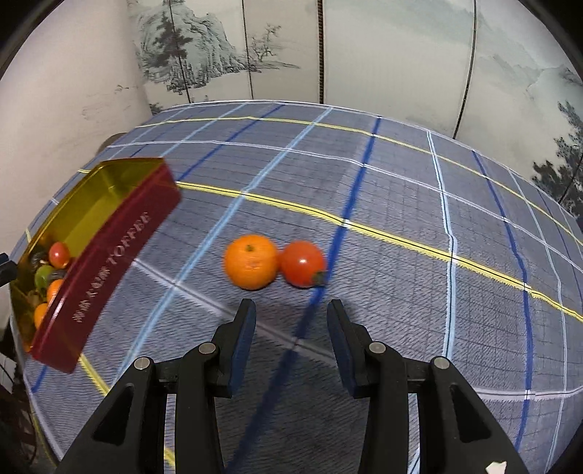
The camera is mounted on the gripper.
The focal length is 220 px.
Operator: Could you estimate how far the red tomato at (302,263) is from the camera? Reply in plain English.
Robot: From the lens, the red tomato at (302,263) is about 5.4 in away.
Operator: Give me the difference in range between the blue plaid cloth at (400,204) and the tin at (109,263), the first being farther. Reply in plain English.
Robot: The range offset of the blue plaid cloth at (400,204) beyond the tin at (109,263) is 2.3 in.
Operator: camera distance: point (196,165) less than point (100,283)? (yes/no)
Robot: No.
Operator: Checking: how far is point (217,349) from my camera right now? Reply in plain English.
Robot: From where the picture was taken, point (217,349) is about 2.9 in away.
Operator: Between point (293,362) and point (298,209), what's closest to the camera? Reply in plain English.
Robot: In this photo, of point (293,362) and point (298,209), the one closer to the camera is point (293,362).
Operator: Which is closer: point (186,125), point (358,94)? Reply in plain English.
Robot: Of point (186,125) and point (358,94), the lower depth value goes to point (186,125).
